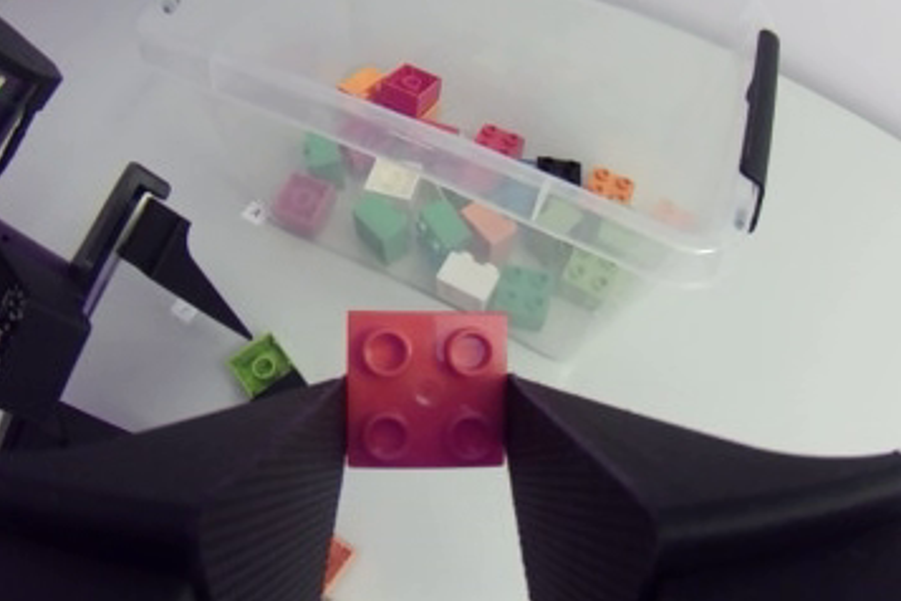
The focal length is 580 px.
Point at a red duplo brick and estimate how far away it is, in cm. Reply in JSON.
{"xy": [427, 385], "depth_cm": 10.7}
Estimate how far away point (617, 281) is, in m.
0.222
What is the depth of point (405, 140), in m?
0.197
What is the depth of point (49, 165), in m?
0.418
